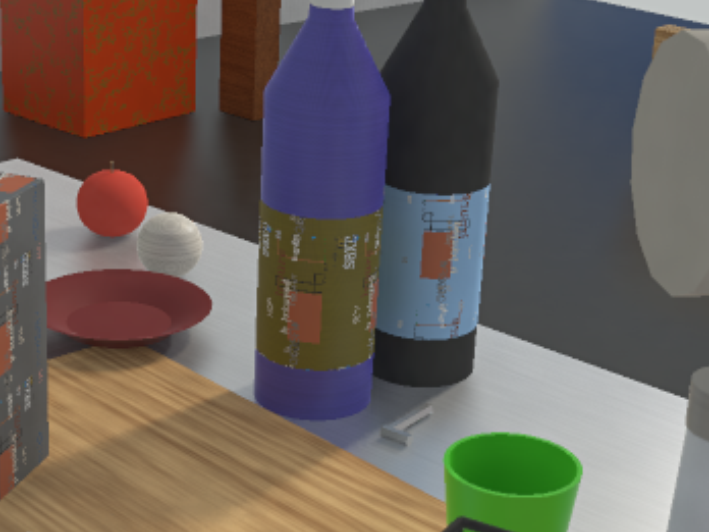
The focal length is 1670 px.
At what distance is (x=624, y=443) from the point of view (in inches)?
47.30

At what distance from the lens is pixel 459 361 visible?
4.189 ft

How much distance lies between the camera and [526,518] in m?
0.914

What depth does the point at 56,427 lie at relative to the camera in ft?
3.850

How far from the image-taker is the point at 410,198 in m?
1.221

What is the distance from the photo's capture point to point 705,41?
651 millimetres

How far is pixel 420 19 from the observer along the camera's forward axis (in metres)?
1.203

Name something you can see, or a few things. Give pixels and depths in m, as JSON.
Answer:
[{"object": "bottle", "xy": [320, 217], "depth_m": 1.153}, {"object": "plate", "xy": [123, 306], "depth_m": 1.374}]
